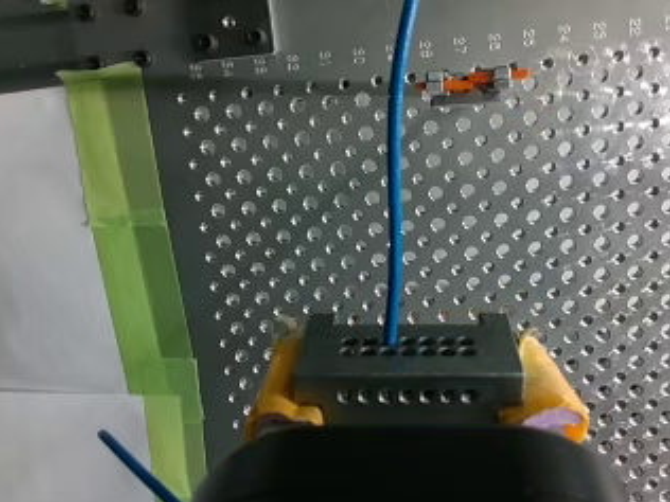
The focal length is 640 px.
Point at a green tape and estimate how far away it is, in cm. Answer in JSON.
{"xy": [109, 106], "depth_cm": 39.8}
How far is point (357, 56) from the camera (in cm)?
38.0
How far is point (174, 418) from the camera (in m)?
0.449
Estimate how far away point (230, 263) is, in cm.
41.8
